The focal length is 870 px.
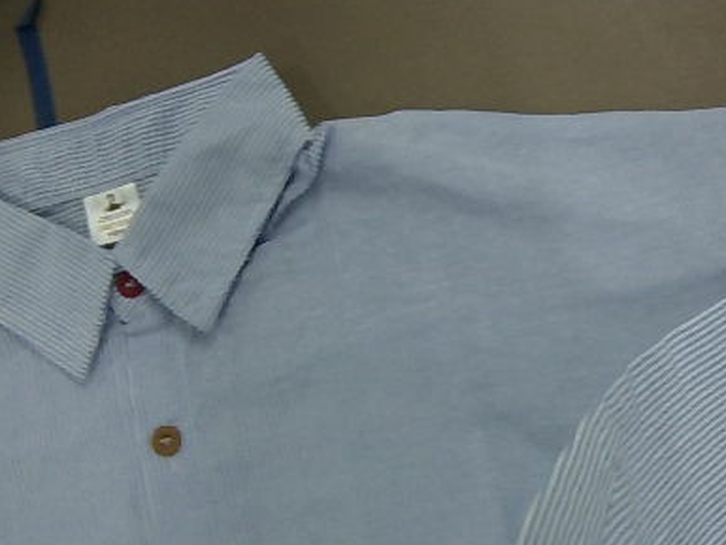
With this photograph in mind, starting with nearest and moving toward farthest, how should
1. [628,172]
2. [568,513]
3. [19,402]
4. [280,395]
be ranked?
[568,513] < [628,172] < [280,395] < [19,402]

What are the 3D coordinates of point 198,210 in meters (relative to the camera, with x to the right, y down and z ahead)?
(-0.069, -0.026, 0.381)

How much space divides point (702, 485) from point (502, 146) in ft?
0.515

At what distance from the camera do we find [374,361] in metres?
0.359

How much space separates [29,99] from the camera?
426 millimetres

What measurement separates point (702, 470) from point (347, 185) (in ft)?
0.606

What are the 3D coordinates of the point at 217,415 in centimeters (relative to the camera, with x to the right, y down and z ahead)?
(-6.1, 6.1, 37.3)

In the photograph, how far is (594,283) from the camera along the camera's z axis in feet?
1.117

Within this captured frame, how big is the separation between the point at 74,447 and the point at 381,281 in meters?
0.151

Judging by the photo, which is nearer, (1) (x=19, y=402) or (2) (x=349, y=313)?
(2) (x=349, y=313)

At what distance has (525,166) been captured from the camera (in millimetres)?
358

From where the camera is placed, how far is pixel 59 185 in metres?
0.411

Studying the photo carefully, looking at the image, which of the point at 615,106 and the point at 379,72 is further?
the point at 379,72

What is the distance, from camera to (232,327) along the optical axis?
378 millimetres

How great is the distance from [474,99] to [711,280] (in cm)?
12.5

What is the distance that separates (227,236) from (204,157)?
3.5 centimetres

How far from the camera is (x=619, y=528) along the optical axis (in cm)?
31.2

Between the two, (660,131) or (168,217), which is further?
(168,217)

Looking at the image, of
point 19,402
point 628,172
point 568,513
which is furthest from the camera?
point 19,402

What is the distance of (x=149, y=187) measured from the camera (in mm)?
382

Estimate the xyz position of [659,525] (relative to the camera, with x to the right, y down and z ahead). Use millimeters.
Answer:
(109, 93, 310)

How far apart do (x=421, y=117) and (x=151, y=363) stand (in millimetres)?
157

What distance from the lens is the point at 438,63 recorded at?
0.380 m
